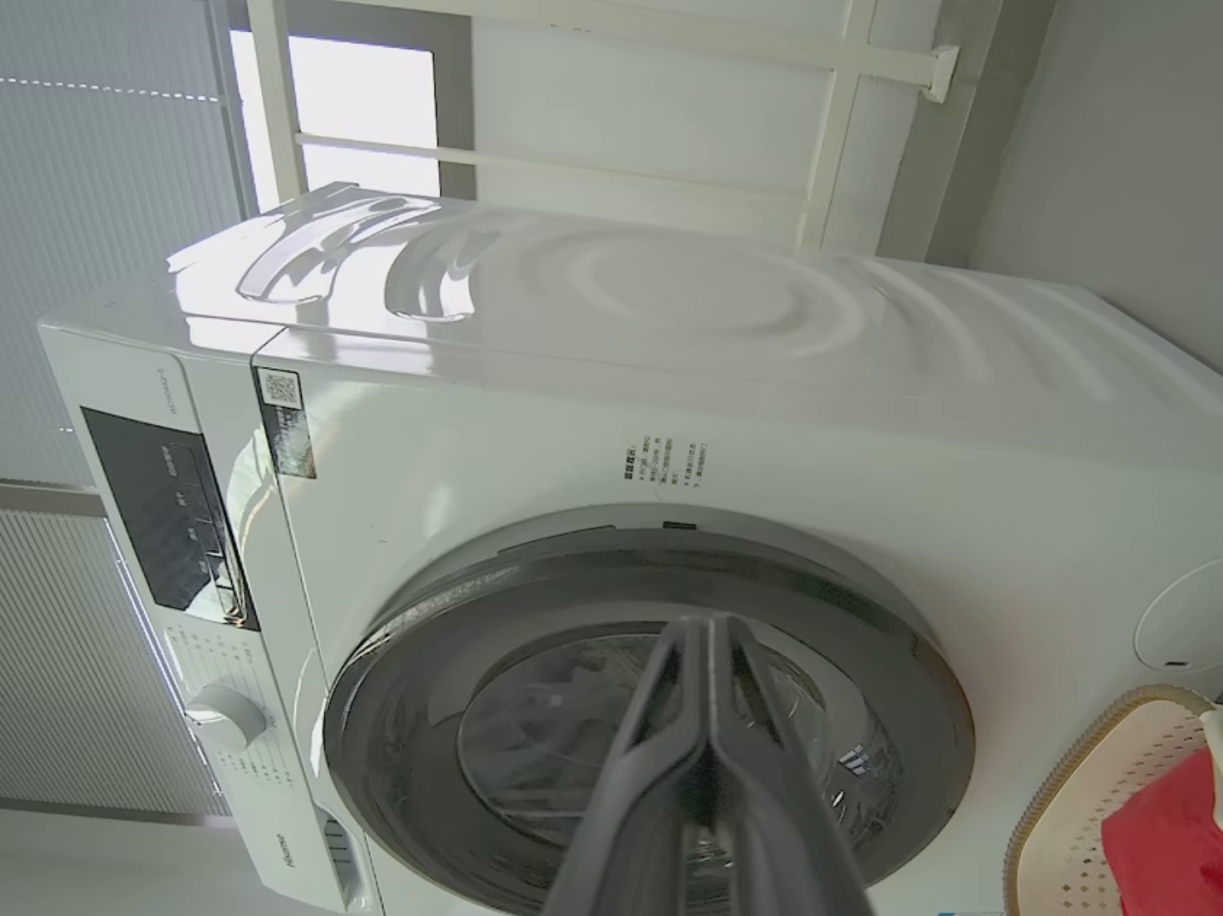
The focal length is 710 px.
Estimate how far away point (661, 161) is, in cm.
108.5
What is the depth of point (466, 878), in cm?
59.9
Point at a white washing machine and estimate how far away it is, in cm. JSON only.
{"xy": [482, 433], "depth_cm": 39.6}
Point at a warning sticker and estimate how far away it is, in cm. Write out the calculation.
Location: (282, 397)
Edges: (275, 370), (295, 475)
Size in pixels = √((295 - 275)² + (475 - 370)²) = 107 px
Physical size ≈ 6.2 cm
Distance = focal length × physical size / size in pixels = 710 × 6.2 / 107 = 41.1 cm
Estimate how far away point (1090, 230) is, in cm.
79.0
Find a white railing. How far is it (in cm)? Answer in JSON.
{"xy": [895, 70], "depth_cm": 97.5}
